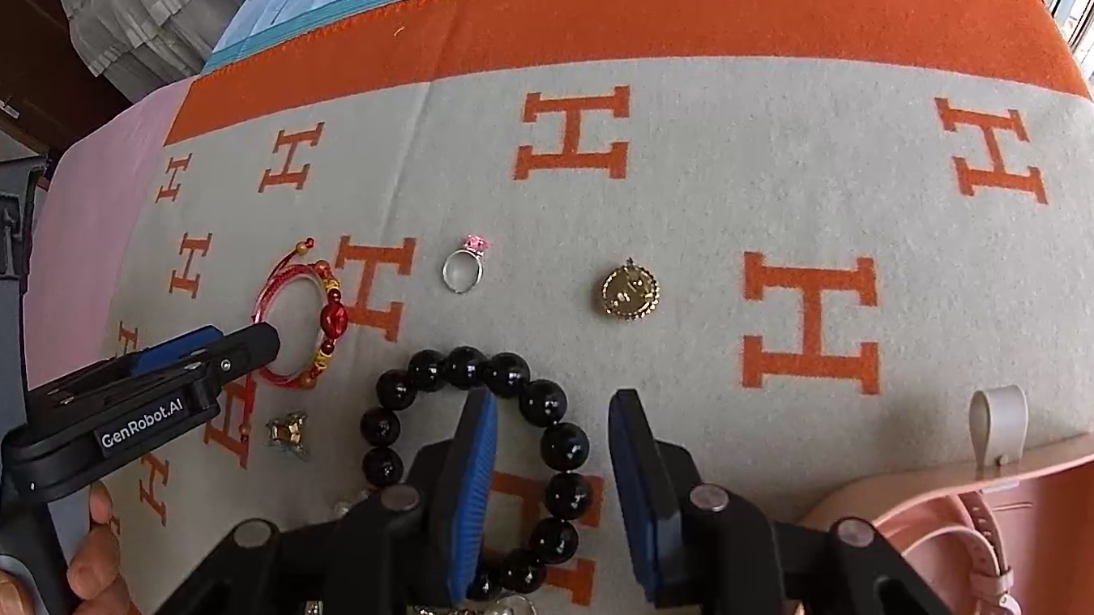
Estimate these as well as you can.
Input: Camera distance of the gold pin located at (628, 296)? In m, please.
Output: 0.161 metres
Input: Is the gold pin located at (628, 296) small enough across to fit a 0.04 metres opening?
Output: yes
